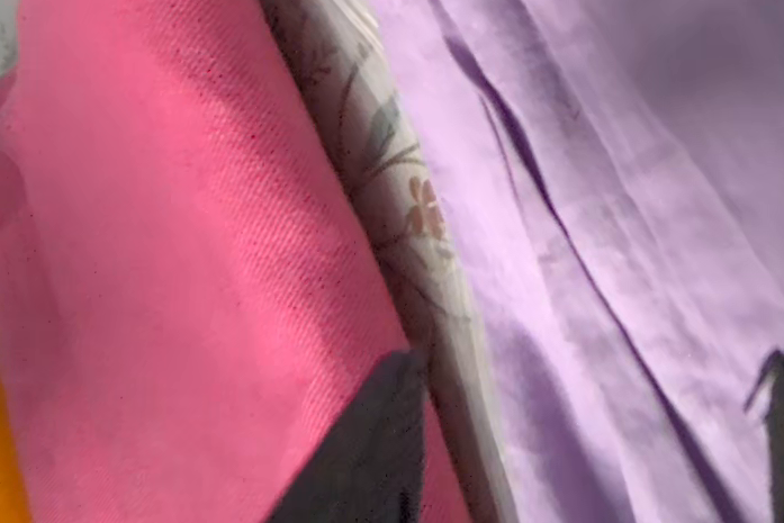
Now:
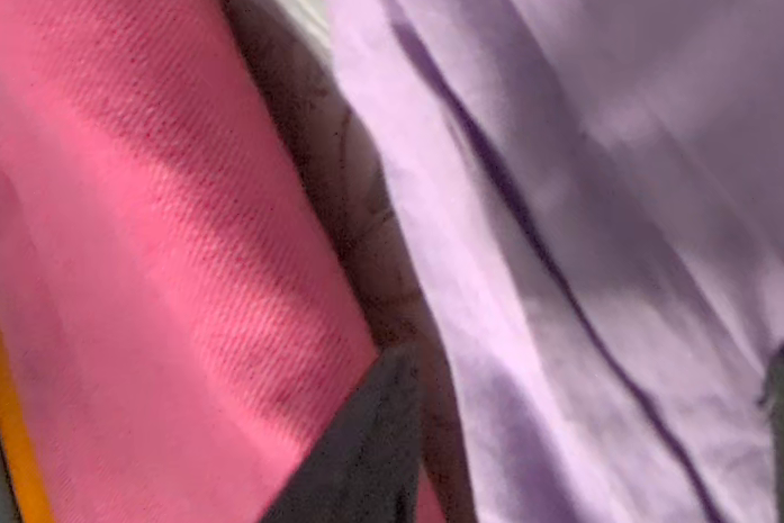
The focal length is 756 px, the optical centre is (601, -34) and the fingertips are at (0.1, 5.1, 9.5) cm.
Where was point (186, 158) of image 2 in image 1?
[239, 98]
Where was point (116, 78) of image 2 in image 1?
[186, 33]
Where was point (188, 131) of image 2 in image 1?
[242, 77]
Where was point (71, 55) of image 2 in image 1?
[151, 14]
